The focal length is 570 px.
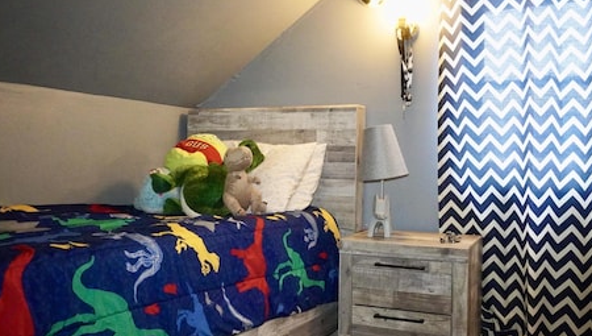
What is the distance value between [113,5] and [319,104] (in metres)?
1.14

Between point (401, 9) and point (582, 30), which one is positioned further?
point (401, 9)

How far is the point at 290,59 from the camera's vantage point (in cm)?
313

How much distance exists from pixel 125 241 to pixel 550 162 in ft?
5.82

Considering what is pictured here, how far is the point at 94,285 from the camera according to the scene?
4.71 ft

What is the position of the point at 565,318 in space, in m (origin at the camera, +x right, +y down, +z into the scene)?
(1.15, 0.64, 2.36)

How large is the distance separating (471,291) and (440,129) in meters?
0.78

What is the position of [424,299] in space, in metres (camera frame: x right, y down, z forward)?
(0.51, 0.52, 2.21)

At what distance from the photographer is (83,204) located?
8.35 feet

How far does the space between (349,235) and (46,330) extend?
1658 millimetres

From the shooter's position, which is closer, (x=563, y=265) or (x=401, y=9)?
(x=563, y=265)

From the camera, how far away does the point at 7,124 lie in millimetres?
2404

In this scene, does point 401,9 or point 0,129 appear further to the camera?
point 401,9

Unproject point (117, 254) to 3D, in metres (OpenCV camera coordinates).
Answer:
(-0.48, 0.23, 1.54)

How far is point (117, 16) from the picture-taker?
240cm

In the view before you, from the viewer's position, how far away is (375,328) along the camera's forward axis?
2.29m

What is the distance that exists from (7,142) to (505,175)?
7.01ft

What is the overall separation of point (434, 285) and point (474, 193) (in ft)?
1.90

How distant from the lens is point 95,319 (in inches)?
55.6

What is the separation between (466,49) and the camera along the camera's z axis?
2.60 metres

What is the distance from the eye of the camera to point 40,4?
6.97ft
